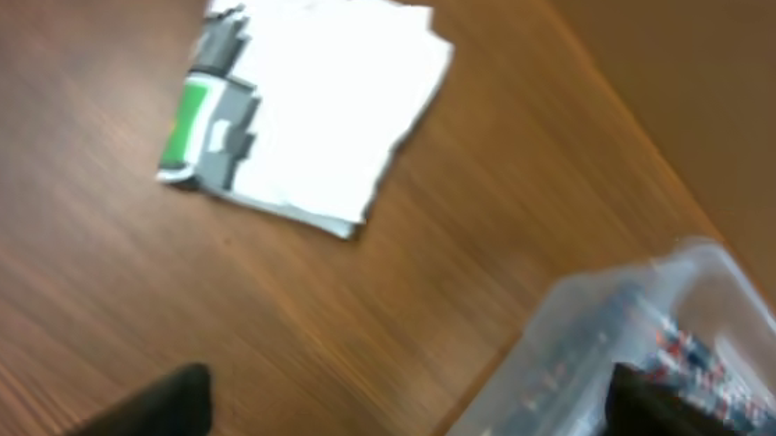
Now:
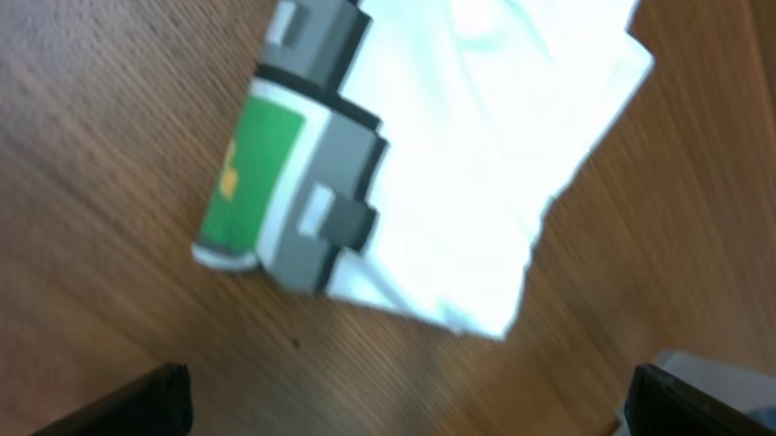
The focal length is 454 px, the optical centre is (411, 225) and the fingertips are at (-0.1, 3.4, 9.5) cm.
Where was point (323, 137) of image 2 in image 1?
[221, 95]
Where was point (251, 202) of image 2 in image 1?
[183, 135]
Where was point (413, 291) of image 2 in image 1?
[287, 187]
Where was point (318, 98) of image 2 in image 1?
[218, 75]
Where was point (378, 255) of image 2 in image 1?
[256, 159]
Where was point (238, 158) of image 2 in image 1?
[177, 114]
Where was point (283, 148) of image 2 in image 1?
[197, 103]
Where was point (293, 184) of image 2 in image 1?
[205, 123]
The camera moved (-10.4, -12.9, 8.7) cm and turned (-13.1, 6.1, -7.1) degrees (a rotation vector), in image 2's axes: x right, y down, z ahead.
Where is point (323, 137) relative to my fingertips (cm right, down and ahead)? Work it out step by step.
In image 1: (221, 95)
Lens distortion: small
With the camera's turn undone = (221, 95) rotated by (13.1, -6.1, 7.1) degrees = (164, -69)
Parallax in y = -69 - 137 = -206 px
Pixels from centre = -69 - 225 = -294 px
Depth = (focal length × move down - pixels from centre × move ahead) / parallax = (454 × (-12.9) - (-294) × 8.7) / (-206) = (-5856.6 - (-2557.8)) / (-206) = -3298.8 / (-206) = 16.0 cm
Right of the camera = (x - centre x) × depth / focal length = (323 - 411) × 16.0 / 454 = -3.1 cm
Down from the camera = (y - centre y) × depth / focal length = (137 - 225) × 16.0 / 454 = -3.1 cm
From the fingertips = (right, down, depth) - fingertips = (-3.1, -3.1, 16.0) - (-0.1, 3.4, 9.5) = (-3.0, -6.5, 6.5) cm
Between the fingers? no
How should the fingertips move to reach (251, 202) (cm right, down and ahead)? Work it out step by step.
In image 1: (183, 135)
Lens distortion: small
With the camera's turn undone = (183, 135) rotated by (13.1, -6.1, 7.1) degrees = (117, -26)
Parallax in y = -26 - 202 = -228 px
Pixels from centre = -26 - 225 = -251 px
Depth = (focal length × move down - pixels from centre × move ahead) / parallax = (454 × (-12.9) - (-251) × 8.7) / (-228) = (-5856.6 - (-2183.7)) / (-228) = -3672.9 / (-228) = 16.1 cm
Right of the camera = (x - centre x) × depth / focal length = (251 - 411) × 16.1 / 454 = -5.7 cm
Down from the camera = (y - centre y) × depth / focal length = (202 - 225) × 16.1 / 454 = -0.8 cm
From the fingertips = (right, down, depth) - fingertips = (-5.7, -0.8, 16.1) - (-0.1, 3.4, 9.5) = (-5.6, -4.2, 6.6) cm
Between the fingers? no
